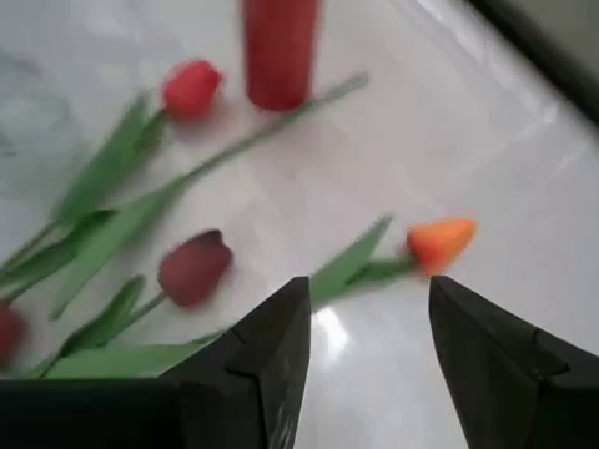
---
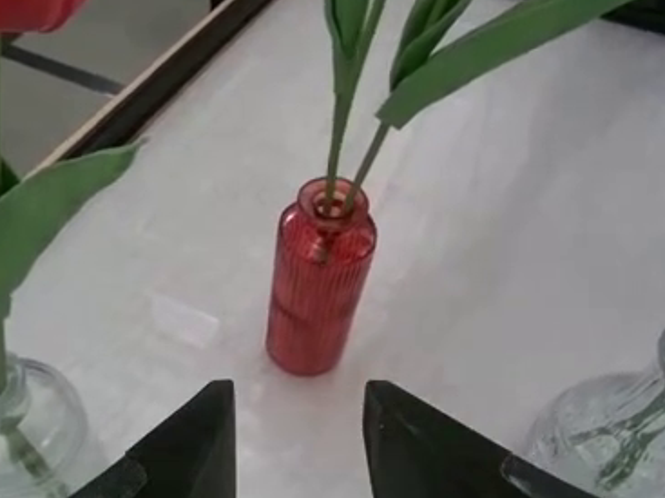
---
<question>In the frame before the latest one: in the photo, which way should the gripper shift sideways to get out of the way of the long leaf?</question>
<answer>right</answer>
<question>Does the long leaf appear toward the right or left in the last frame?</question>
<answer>right</answer>
